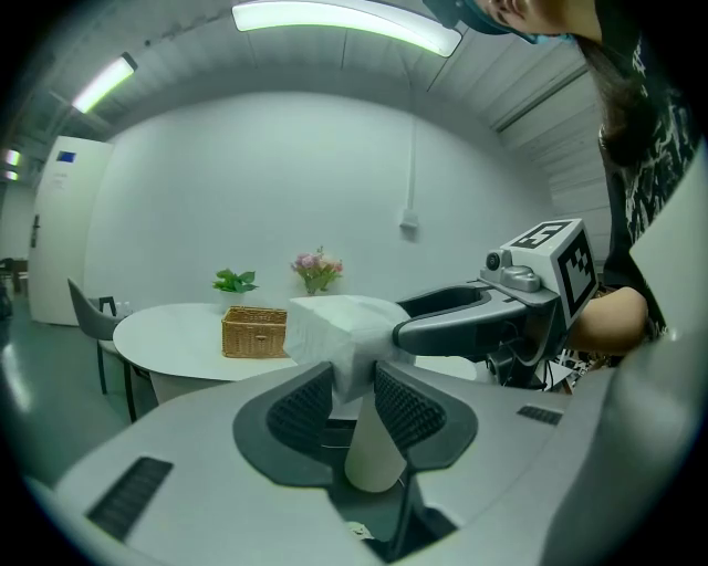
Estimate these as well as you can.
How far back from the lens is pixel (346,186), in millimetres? Approximately 846 millimetres.
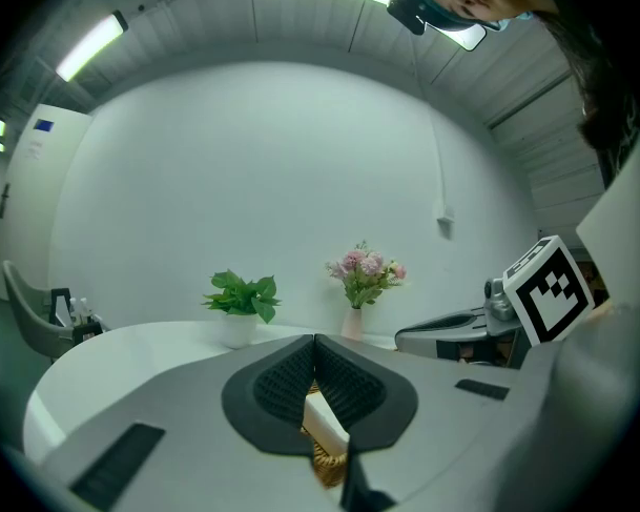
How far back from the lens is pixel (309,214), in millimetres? Approximately 585 millimetres.
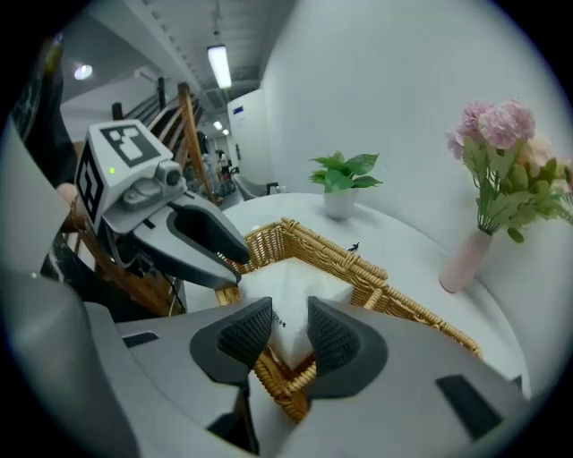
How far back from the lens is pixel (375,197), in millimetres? Approximately 447 millimetres.
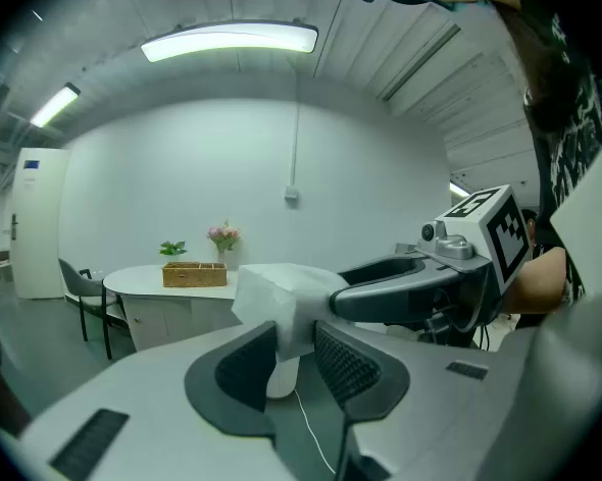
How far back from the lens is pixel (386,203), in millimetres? Approximately 1361 millimetres.
